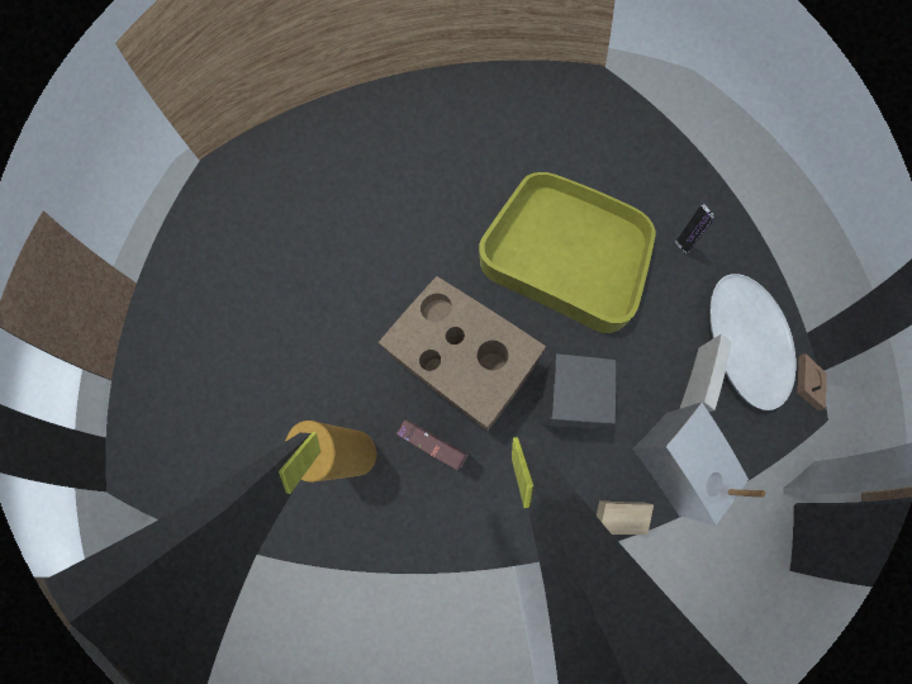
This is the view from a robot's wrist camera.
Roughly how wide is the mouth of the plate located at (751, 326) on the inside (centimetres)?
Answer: 18 cm
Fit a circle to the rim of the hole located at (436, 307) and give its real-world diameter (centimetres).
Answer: 3 cm
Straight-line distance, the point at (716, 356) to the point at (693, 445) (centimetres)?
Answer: 10 cm
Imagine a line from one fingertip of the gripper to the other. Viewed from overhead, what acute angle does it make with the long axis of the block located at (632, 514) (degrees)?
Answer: 12°
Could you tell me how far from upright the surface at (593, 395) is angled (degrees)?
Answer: 90°
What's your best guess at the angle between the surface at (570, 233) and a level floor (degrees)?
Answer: 0°
